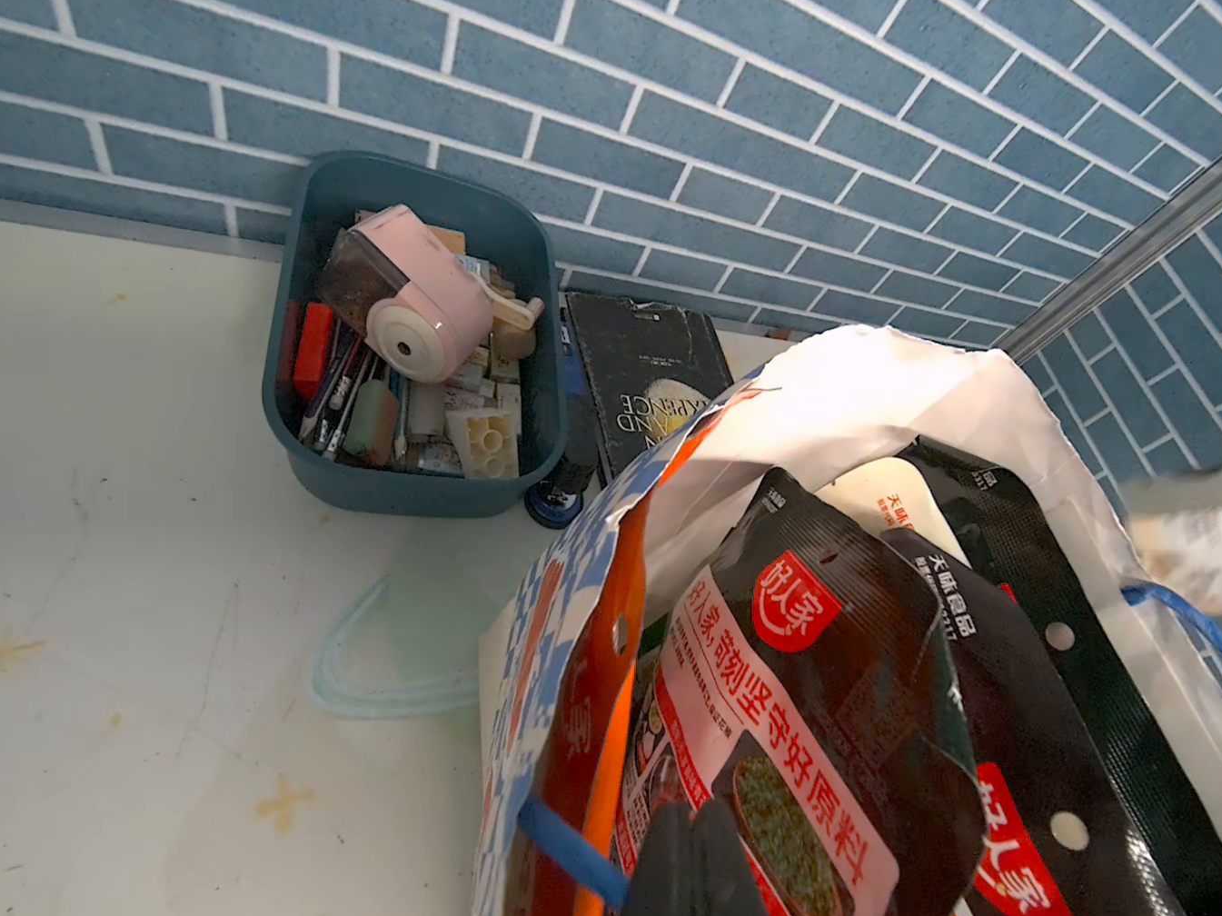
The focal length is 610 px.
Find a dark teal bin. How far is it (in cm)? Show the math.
Position in the image: (350, 181)
Edges: (403, 514), (439, 173)
Size in pixels = √((439 - 403)² + (514 - 173)²) = 343 px
Actual size ≈ 23.9 cm
Depth = focal length · actual size / size in pixels = 610 · 23.9 / 343 = 42.5 cm
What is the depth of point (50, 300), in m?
0.356
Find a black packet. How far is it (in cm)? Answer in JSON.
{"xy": [968, 480], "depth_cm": 23.9}
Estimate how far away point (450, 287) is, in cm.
37.8
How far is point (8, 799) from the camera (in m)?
0.258
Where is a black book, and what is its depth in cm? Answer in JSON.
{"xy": [652, 351], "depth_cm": 52.6}
